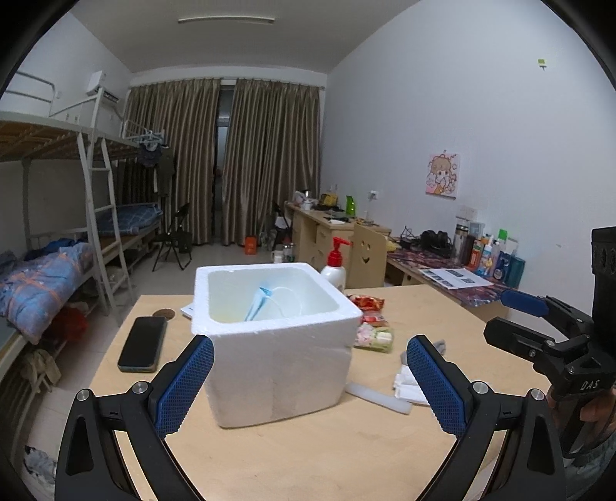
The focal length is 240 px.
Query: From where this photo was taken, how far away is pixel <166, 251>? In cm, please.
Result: 289.1 centimetres from the camera.
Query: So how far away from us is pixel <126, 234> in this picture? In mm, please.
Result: I'd say 2173 millimetres.
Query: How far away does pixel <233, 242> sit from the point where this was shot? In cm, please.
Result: Around 360.3 centimetres.
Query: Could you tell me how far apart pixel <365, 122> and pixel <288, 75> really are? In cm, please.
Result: Approximately 193.4 centimetres.
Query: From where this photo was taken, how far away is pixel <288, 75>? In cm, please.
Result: The camera is 290.6 centimetres from pixel <288, 75>.
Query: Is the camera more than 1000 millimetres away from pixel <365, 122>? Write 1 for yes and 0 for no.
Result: 1
